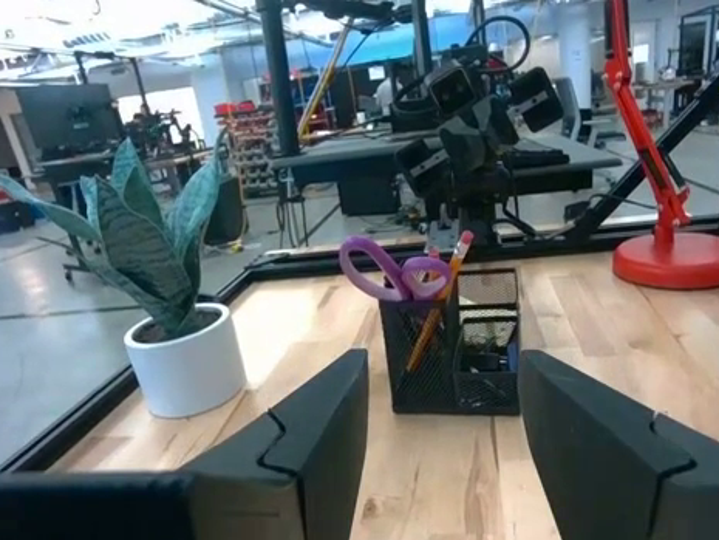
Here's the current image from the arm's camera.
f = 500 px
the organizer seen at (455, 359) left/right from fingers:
3.2 cm to the right
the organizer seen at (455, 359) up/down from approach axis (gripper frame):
13.6 cm down
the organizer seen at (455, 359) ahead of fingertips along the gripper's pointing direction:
25.5 cm
